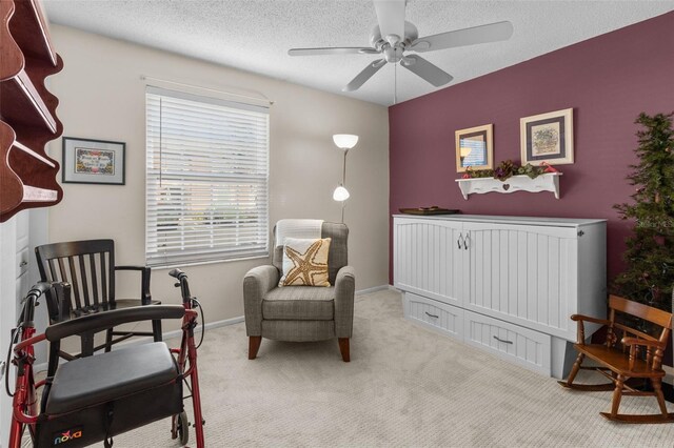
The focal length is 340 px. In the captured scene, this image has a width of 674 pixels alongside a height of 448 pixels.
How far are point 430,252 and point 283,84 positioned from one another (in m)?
2.35

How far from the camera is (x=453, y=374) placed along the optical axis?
7.88 ft

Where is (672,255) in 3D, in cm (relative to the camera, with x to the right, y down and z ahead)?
(207, 19, 209)

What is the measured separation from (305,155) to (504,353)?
108 inches

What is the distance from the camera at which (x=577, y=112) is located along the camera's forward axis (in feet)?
9.20

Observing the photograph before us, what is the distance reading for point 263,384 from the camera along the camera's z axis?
2254mm

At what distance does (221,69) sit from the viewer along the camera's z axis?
10.7 feet

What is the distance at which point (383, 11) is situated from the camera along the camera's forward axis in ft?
5.25

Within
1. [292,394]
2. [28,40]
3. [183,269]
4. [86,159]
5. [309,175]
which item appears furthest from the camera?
[309,175]

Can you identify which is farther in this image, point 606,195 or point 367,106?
point 367,106

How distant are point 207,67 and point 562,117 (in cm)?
319

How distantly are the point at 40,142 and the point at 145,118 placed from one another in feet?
5.04

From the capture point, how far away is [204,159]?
10.4 feet

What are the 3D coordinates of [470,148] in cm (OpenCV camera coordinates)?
(142, -80, 362)

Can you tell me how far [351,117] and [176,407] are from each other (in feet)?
12.1

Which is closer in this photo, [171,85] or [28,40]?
[28,40]

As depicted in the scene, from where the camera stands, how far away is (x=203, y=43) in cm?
280

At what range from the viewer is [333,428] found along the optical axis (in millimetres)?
1816

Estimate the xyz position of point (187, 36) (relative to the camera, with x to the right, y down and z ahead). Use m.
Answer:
(-1.18, -1.49, 2.68)

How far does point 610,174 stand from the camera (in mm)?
2627

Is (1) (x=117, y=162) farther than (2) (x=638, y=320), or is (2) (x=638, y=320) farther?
(1) (x=117, y=162)

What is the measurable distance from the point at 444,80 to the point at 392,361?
6.79ft

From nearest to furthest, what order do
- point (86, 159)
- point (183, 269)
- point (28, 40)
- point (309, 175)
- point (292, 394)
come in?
point (28, 40) < point (292, 394) < point (86, 159) < point (183, 269) < point (309, 175)
